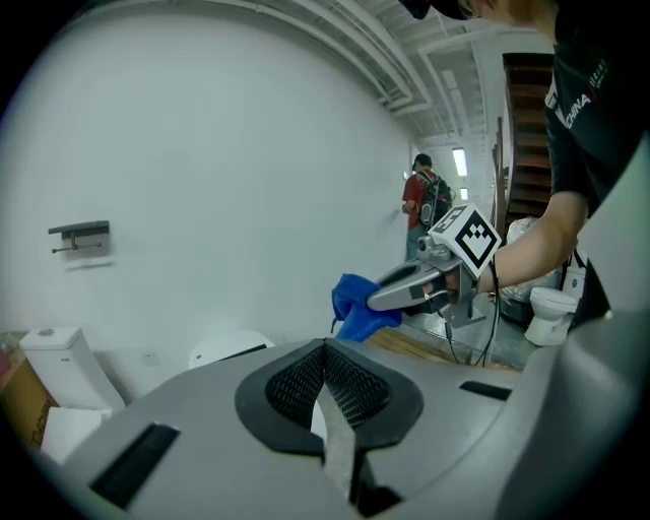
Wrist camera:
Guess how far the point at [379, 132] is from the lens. Approximately 127.4 cm
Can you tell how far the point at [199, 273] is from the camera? Approximately 58.0 cm
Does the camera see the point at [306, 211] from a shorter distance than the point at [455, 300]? Nope
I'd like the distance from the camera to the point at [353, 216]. Approximately 118.3 cm
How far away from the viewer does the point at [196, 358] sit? Approximately 46.5 cm
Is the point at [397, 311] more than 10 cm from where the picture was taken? Yep
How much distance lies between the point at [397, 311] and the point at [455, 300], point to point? Approximately 8.3 cm
